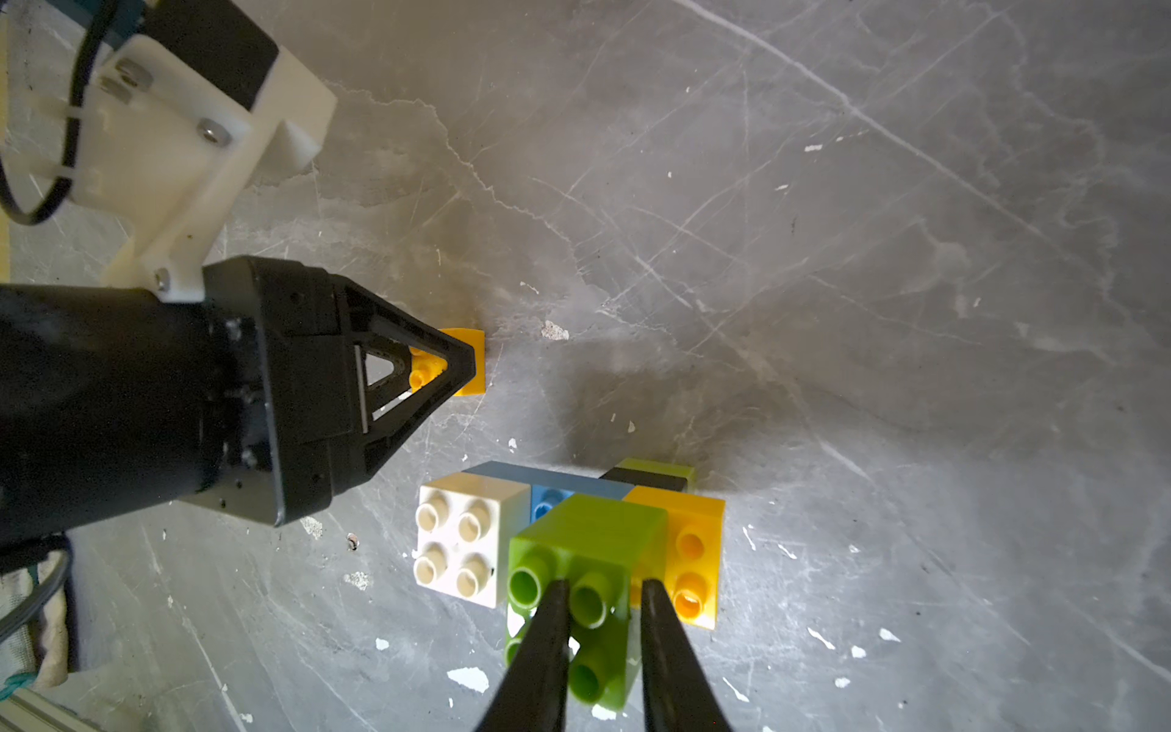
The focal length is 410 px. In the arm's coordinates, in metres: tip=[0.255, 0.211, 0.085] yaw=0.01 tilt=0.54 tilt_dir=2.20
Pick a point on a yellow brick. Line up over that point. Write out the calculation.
Yellow brick: pixel (693, 550)
Going straight down, the gripper lands at: (603, 600)
Error right in the image ≈ 0.018 m
Error up in the image ≈ 0.004 m
Image right, in the arm's axes = (cos(yaw), sin(yaw)) = (cos(0.01), sin(0.01)) = (1.000, 0.010)
Image up, in the arm's axes = (-sin(yaw), cos(yaw)) = (-0.010, 1.000)
Move = error right · image right + error up · image up = 0.018 · (1.000, 0.010) + 0.004 · (-0.010, 1.000) = (0.018, 0.004) m
Goal = tip + move = (0.255, 0.211) + (0.018, 0.004) = (0.273, 0.215) m
Length of the move = √(0.018² + 0.004²) = 0.018 m
Already lined up (within 0.02 m)? 0.018 < 0.02, so yes
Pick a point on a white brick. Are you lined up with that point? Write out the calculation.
White brick: pixel (465, 545)
Going straight down, the gripper lands at: (603, 600)
Error right in the image ≈ -0.048 m
Error up in the image ≈ -0.001 m
Image right, in the arm's axes = (cos(yaw), sin(yaw)) = (cos(0.01), sin(0.01)) = (1.000, 0.010)
Image up, in the arm's axes = (-sin(yaw), cos(yaw)) = (-0.010, 1.000)
Move = error right · image right + error up · image up = -0.048 · (1.000, 0.010) + (-0.001) · (-0.010, 1.000) = (-0.048, -0.001) m
Goal = tip + move = (0.255, 0.211) + (-0.048, -0.001) = (0.207, 0.210) m
Length of the move = √((-0.048)² + (-0.001)²) = 0.048 m
Lined up (within 0.02 m)? 0.048 ≥ 0.02, so no
